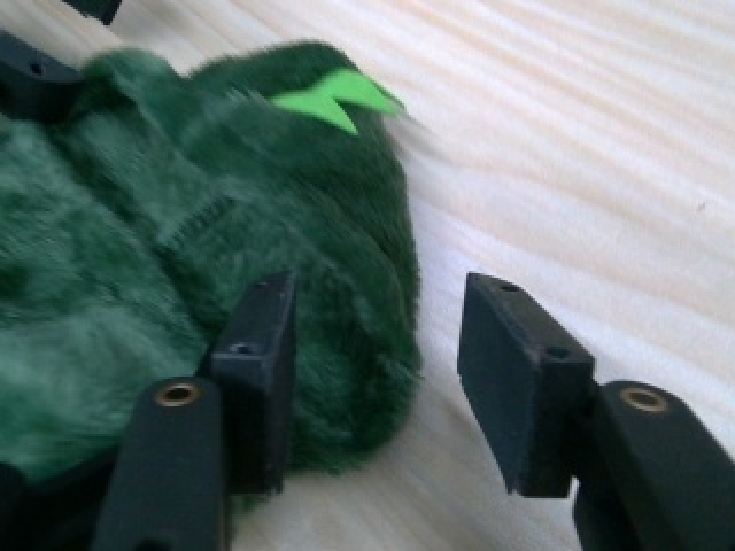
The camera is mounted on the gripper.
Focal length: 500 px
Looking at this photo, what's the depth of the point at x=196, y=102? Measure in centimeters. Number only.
11.5
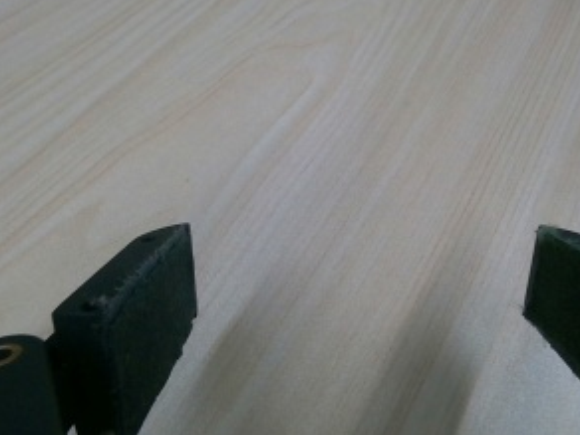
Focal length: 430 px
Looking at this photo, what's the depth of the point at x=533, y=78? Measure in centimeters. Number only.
16.4
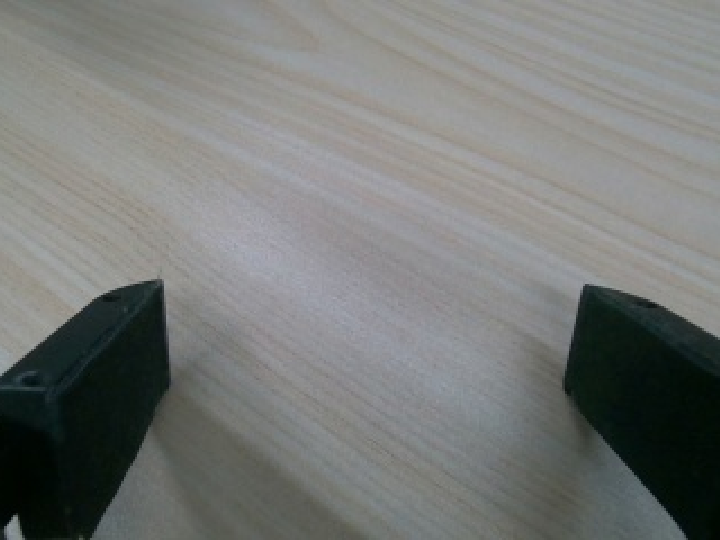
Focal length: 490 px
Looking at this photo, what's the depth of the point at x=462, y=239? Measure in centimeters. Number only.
12.1
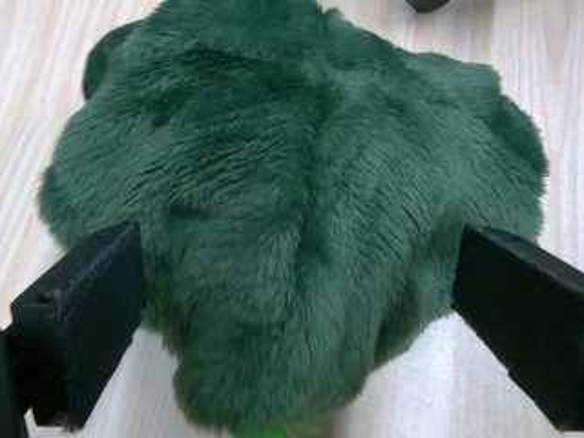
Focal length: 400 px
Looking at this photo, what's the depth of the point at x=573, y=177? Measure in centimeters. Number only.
17.6
